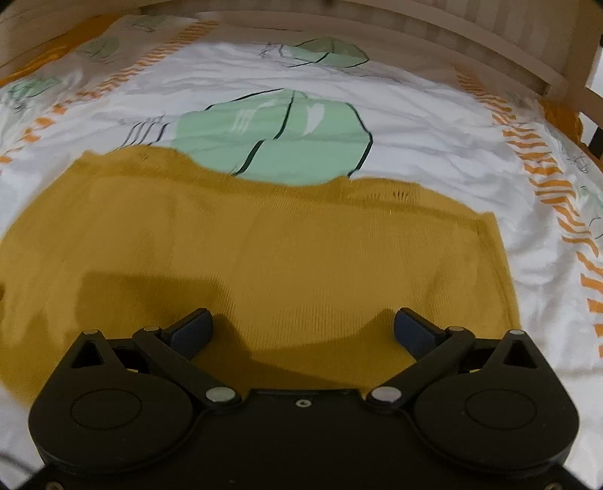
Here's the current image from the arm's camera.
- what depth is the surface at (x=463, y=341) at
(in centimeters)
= 7.6
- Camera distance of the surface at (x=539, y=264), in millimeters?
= 201
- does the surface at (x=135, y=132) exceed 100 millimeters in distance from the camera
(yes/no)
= yes
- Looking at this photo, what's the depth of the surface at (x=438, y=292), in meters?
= 0.162
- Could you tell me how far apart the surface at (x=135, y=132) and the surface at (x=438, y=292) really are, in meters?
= 0.355
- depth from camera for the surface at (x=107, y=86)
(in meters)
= 0.404
